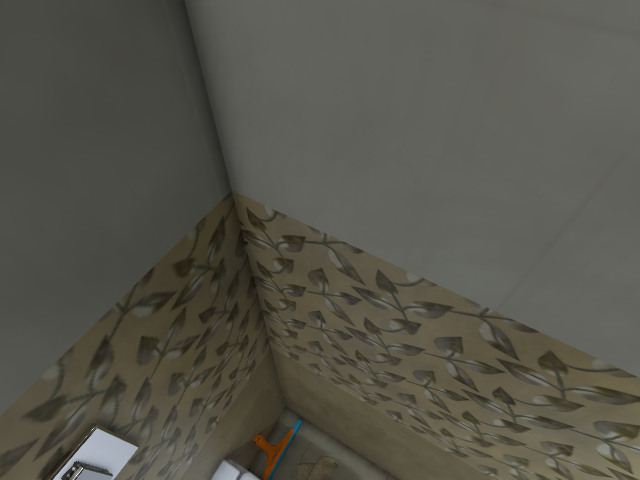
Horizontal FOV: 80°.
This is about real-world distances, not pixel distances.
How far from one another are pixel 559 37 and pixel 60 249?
425mm

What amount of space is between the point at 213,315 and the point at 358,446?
955 millimetres

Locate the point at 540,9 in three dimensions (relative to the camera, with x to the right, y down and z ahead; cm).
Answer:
(13.1, -13.7, 22.5)

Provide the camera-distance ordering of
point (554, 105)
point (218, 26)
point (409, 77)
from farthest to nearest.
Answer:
point (218, 26), point (409, 77), point (554, 105)

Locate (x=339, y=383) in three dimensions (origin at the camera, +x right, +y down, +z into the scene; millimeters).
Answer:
(48, 356, 942)

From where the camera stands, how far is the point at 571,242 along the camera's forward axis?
0.325 metres

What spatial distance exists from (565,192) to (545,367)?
27.0 centimetres

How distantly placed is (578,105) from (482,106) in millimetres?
60

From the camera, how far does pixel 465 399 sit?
2.102 ft

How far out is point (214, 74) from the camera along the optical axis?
0.407 metres

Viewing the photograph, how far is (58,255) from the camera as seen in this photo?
1.156ft

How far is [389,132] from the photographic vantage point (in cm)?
34.2

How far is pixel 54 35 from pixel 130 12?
0.068 meters

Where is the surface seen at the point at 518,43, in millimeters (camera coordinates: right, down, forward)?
(127, -126, 243)

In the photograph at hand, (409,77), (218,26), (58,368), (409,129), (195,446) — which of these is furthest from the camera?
(195,446)

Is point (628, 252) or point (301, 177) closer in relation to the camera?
point (628, 252)

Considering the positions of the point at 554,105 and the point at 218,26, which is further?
the point at 218,26

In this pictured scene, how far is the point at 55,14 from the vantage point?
271 mm

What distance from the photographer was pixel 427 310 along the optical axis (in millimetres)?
512

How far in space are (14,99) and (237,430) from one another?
102.9cm

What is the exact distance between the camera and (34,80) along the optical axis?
0.277 metres

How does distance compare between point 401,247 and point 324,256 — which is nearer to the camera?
point 401,247

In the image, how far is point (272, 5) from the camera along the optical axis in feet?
1.032
